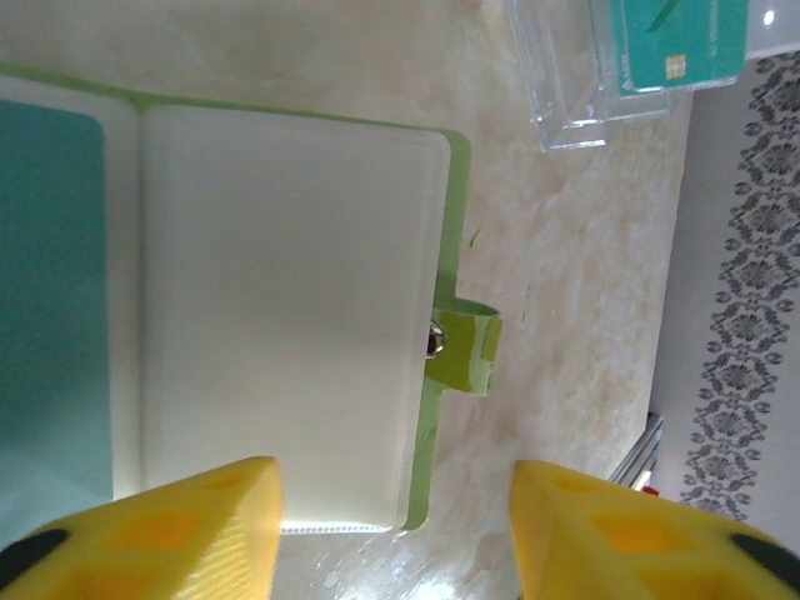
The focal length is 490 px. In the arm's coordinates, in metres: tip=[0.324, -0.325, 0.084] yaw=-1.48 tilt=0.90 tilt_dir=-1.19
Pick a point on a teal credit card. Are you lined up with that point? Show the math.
Teal credit card: pixel (673, 43)
Spot straight below the gripper: (281, 428)
Offset right in the image ≈ 0.210 m
Offset up in the image ≈ 0.122 m
Image right, in the arm's axes = (cos(yaw), sin(yaw)) = (cos(-1.48), sin(-1.48)) = (0.091, -0.996)
Image up, in the arm's axes = (-sin(yaw), cos(yaw)) = (0.996, 0.091)
Move = offset right · image right + offset up · image up = 0.210 · (0.091, -0.996) + 0.122 · (0.996, 0.091) = (0.141, -0.198) m
Goal = tip + move = (0.324, -0.325) + (0.141, -0.198) = (0.465, -0.523) m
Distance to move = √(0.141² + (-0.198)²) = 0.243 m
Lined up (within 0.02 m)? 0.243 ≥ 0.02, so no
